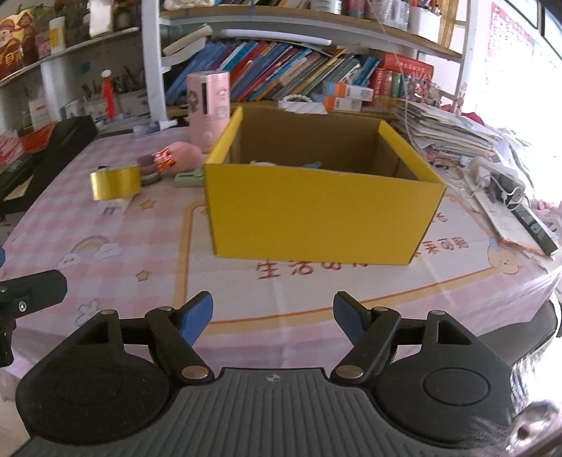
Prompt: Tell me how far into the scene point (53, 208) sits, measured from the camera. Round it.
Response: 14 inches

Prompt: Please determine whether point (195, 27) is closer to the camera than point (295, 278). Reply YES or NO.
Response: NO

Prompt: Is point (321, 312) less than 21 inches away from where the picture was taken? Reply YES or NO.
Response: YES

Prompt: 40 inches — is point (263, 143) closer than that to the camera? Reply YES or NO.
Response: YES

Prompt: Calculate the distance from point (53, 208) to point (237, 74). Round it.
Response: 23 inches

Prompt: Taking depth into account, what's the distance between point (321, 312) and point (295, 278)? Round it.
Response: 2 inches

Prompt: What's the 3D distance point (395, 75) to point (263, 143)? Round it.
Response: 25 inches

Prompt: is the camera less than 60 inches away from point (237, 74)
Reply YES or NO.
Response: YES

